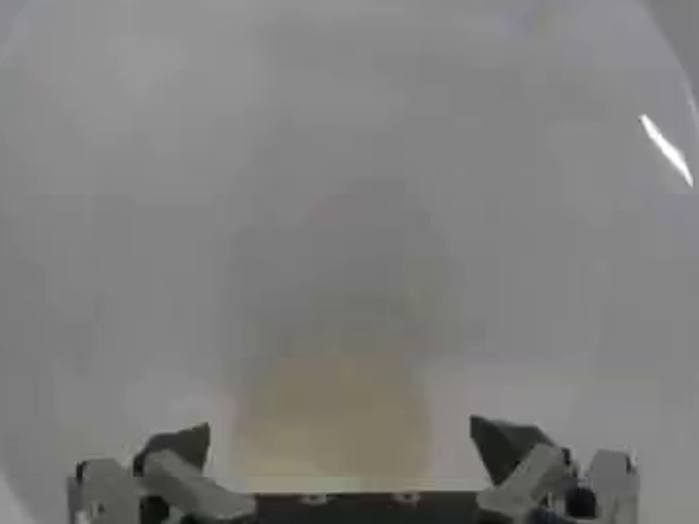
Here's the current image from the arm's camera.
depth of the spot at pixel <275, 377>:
10 inches.
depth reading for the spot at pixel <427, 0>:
10 inches.
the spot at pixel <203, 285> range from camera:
10 inches.
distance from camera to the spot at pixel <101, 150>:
9 inches.
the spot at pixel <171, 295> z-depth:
10 inches.
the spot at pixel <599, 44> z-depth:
11 inches.
